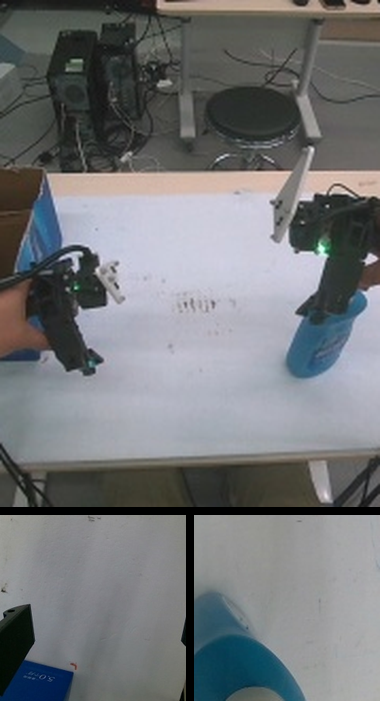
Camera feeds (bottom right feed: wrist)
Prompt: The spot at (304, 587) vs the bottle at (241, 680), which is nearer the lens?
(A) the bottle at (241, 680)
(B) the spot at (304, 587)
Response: A

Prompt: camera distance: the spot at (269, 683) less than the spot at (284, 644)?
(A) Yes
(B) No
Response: A

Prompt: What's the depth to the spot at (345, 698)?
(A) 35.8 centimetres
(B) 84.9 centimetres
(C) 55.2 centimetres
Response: A

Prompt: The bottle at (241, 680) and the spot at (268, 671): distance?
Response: 1.4 centimetres

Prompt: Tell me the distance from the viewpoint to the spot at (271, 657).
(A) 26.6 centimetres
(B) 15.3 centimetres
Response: B

